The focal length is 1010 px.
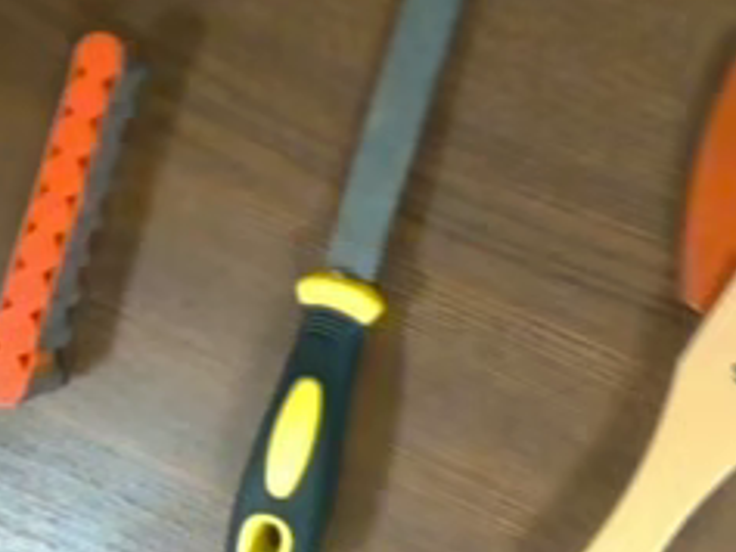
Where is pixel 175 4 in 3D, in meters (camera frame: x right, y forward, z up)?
(-0.061, 0.336, 0.087)

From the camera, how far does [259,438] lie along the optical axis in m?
0.308

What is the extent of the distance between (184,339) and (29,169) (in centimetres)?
8.0

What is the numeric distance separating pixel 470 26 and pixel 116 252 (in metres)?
0.138

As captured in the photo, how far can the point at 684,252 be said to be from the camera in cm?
28.3

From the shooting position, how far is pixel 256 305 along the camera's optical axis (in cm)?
33.0

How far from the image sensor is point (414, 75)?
0.988ft

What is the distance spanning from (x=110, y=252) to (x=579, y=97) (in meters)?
0.162

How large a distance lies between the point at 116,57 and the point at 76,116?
2.2 cm

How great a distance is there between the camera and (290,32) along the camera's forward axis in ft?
1.060

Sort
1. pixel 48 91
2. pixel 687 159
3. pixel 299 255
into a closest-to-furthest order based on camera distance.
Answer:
1. pixel 687 159
2. pixel 299 255
3. pixel 48 91

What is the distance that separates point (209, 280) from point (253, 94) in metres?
0.061

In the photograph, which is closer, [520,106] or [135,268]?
[520,106]

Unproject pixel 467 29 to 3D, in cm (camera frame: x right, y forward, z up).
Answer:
(3.0, 30.5, 7.4)

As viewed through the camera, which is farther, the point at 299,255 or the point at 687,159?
the point at 299,255

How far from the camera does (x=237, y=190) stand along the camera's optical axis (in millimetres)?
331

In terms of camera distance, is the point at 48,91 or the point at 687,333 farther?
the point at 48,91

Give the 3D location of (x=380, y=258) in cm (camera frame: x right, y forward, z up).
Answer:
(0.4, 30.6, 0.5)

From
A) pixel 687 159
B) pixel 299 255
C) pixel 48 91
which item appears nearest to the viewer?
pixel 687 159

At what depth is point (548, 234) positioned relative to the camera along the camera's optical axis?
11.73 inches

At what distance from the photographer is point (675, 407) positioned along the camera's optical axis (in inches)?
10.72

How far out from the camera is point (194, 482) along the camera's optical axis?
339 millimetres

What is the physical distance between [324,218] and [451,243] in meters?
0.042
